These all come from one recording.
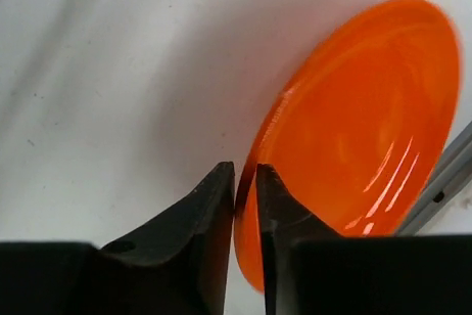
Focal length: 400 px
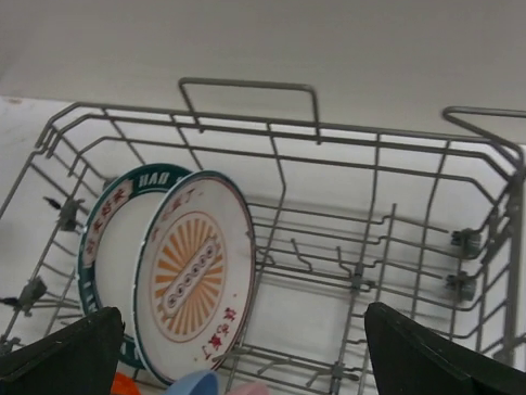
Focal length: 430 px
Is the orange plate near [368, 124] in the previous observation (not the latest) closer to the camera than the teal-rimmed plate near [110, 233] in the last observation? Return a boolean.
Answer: true
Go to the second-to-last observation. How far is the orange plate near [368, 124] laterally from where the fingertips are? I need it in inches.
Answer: right: 2.5 inches
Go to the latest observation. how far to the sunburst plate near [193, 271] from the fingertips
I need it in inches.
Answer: 10.2 inches
